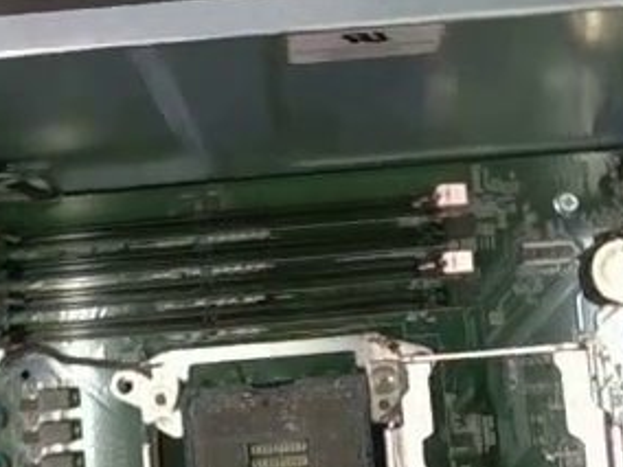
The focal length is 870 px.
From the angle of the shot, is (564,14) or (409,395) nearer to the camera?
(564,14)

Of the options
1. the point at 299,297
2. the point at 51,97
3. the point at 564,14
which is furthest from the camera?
the point at 299,297

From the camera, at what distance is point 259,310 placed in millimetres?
277

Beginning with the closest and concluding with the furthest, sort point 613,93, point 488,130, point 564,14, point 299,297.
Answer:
1. point 564,14
2. point 613,93
3. point 488,130
4. point 299,297

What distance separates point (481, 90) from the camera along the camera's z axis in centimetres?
21.8

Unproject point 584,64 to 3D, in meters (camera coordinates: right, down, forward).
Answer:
(0.061, -0.038, 0.199)

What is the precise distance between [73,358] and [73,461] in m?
0.03

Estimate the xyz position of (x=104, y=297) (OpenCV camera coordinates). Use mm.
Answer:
(-66, 21, 277)

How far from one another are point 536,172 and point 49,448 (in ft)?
0.59

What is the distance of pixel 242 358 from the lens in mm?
275

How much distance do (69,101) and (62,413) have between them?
4.53 inches

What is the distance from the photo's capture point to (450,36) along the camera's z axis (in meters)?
0.18

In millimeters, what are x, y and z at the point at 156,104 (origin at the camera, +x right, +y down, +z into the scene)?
(-36, -30, 205)

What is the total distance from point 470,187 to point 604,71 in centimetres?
8.4

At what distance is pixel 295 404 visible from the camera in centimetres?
27.0

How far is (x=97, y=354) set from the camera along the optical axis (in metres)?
0.28

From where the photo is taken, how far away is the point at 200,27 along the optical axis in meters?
0.14

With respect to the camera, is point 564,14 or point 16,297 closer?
point 564,14

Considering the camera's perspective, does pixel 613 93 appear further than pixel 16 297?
No

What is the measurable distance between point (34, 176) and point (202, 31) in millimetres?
153

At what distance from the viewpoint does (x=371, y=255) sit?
280mm

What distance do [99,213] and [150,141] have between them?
0.164 ft

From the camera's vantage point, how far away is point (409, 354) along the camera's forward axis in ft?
0.90
